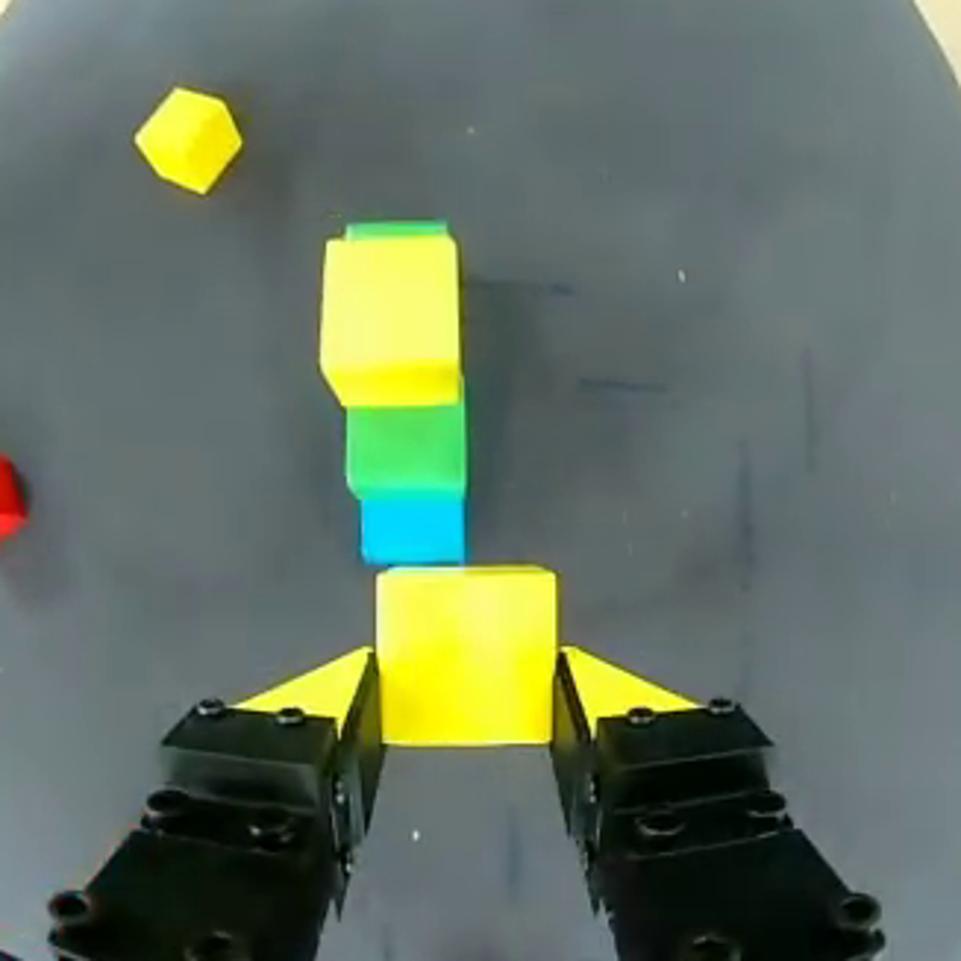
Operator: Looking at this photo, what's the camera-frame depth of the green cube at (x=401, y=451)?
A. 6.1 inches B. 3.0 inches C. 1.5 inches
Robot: A
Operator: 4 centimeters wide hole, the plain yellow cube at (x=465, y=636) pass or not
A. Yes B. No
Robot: A
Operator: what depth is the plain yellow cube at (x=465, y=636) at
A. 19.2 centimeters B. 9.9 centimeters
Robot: B
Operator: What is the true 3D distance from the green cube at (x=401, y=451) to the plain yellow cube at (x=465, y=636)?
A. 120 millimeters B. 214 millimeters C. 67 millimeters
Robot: C
